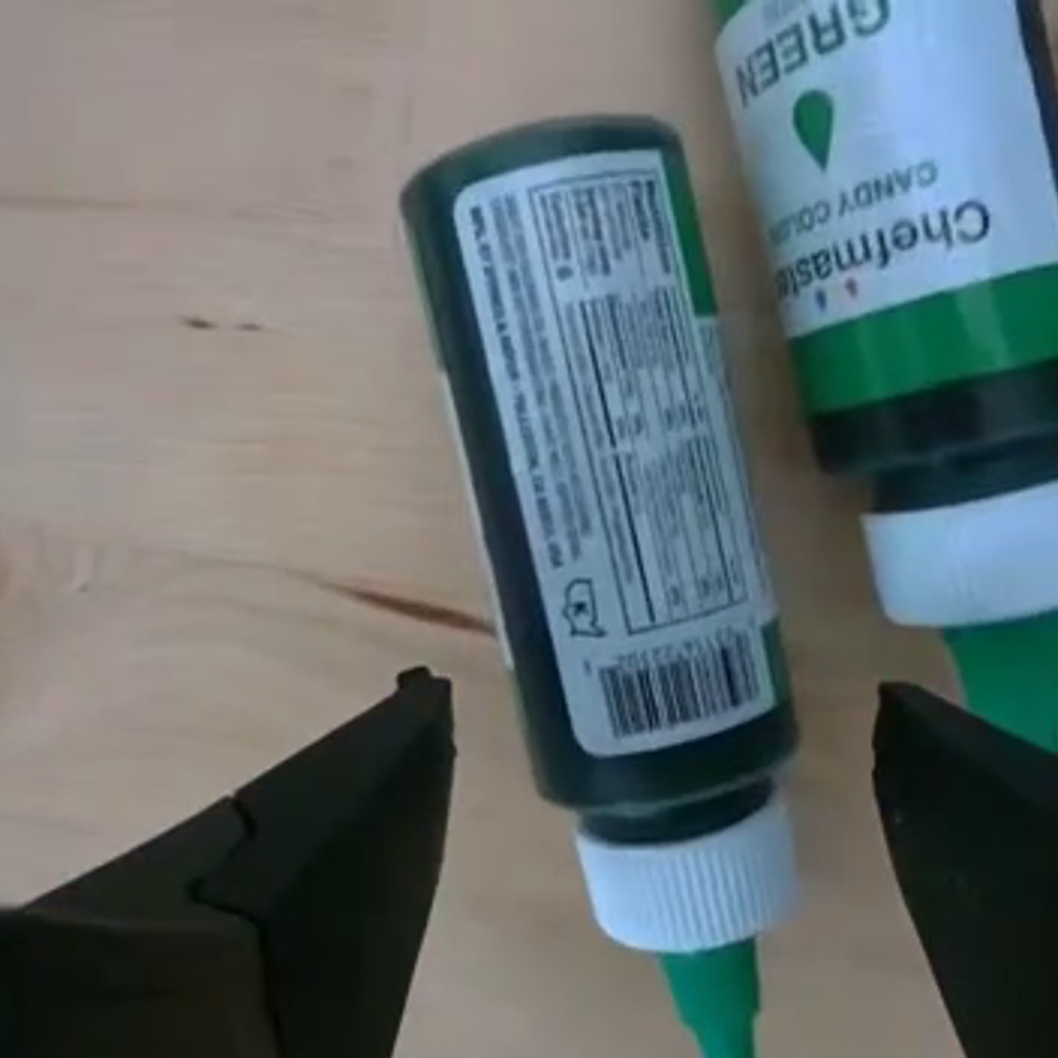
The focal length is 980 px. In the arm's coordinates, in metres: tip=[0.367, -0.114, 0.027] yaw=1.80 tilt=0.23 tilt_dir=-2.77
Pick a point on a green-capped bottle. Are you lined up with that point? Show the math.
Green-capped bottle: at (605, 515)
Spot straight below the gripper: (656, 714)
Offset right in the image ≈ -0.006 m
Offset up in the image ≈ 0.023 m
Image right, in the arm's axes = (cos(yaw), sin(yaw)) = (cos(1.80), sin(1.80)) = (-0.227, 0.974)
Image up, in the arm's axes = (-sin(yaw), cos(yaw)) = (-0.974, -0.227)
Move = offset right × image right + offset up × image up = -0.006 × (-0.227, 0.974) + 0.023 × (-0.974, -0.227) = (-0.021, -0.011) m
Target = tip + move = (0.367, -0.114) + (-0.021, -0.011) = (0.346, -0.125) m
Length of the move = √((-0.021)² + (-0.011)²) = 0.024 m
Lined up (within 0.02 m)? 0.024 ≥ 0.02, so no
